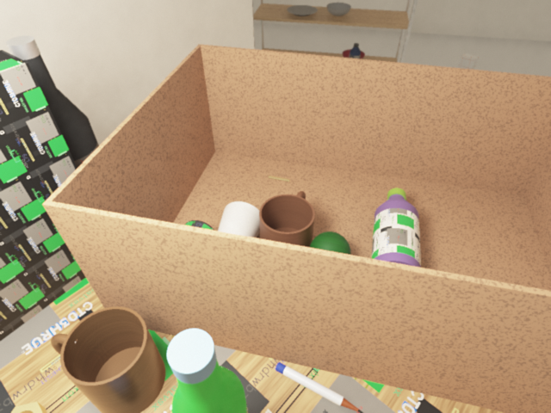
How far back from the lens is the pen at <315, 386> in centimeters?
Answer: It's roughly 44.4 cm from the lens.
How far are the mug at <108, 355> and the bottle at <397, 231> from each other in centimeters?
Answer: Close to 41.2 cm.
What is the depth separation between the mug at <108, 355> and the spot at pixel <129, 50>, the farther of the two in centimeters?
Answer: Around 42.4 cm, I think.
